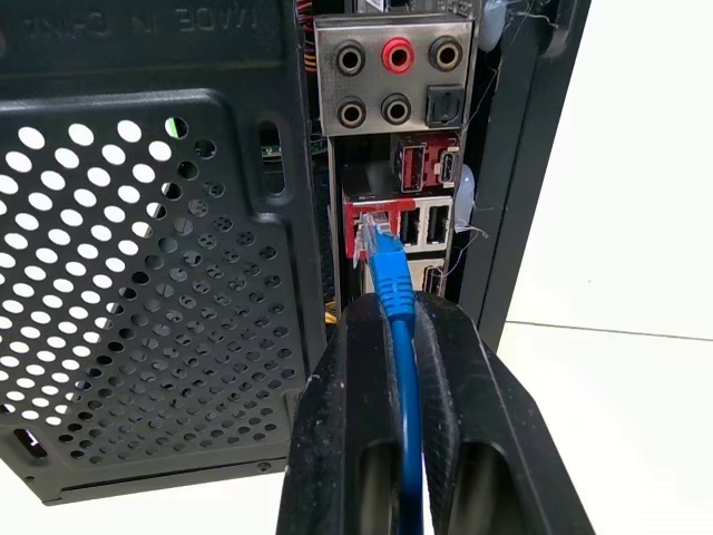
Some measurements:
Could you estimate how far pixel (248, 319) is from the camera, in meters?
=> 0.146
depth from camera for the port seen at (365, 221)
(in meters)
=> 0.128
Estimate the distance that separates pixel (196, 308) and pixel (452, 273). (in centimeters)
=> 8.5
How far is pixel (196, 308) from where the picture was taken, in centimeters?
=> 14.0
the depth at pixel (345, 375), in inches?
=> 2.6
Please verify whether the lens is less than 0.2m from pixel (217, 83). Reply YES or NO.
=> YES
